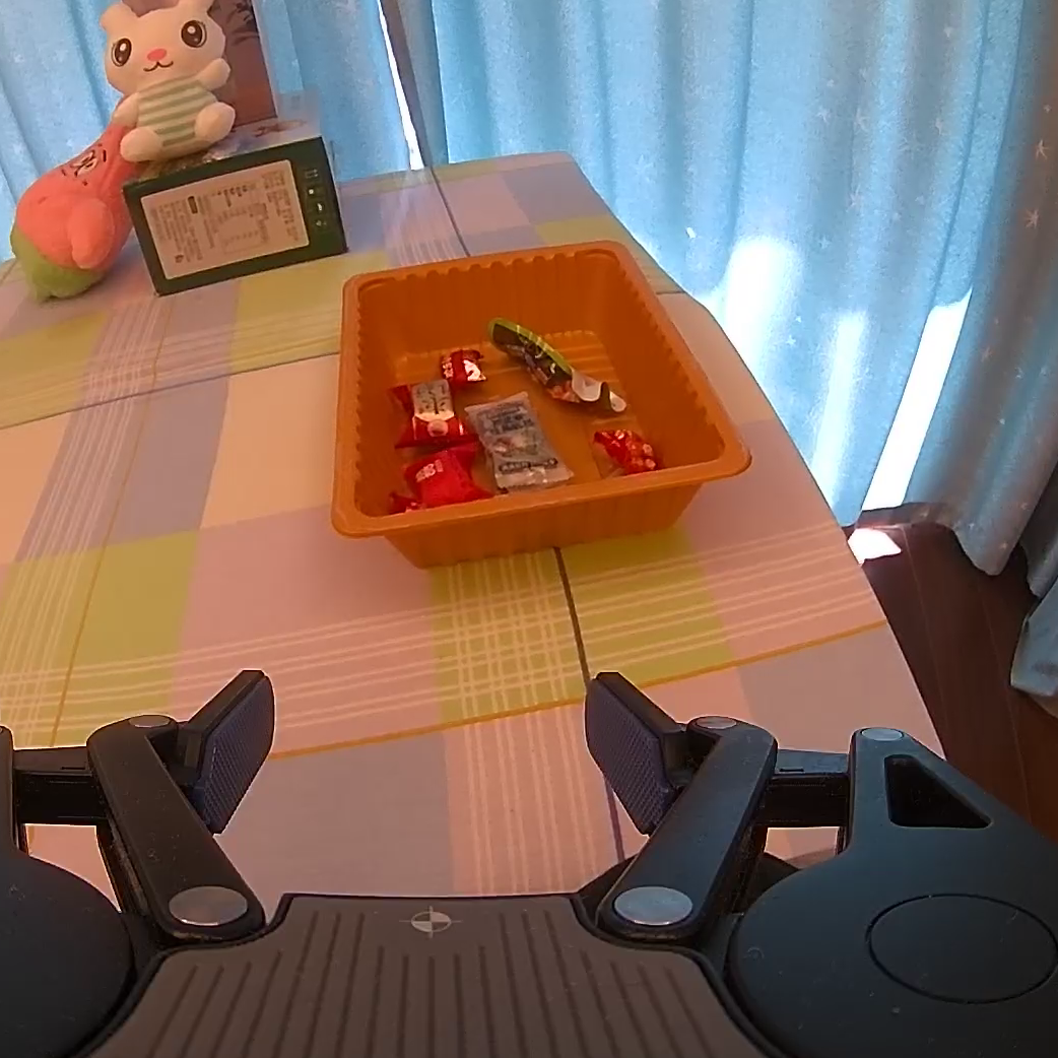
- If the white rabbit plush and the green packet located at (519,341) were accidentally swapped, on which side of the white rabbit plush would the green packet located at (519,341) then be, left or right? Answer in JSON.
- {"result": "left"}
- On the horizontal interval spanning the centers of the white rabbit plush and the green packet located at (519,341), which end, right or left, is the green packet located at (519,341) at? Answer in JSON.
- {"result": "right"}
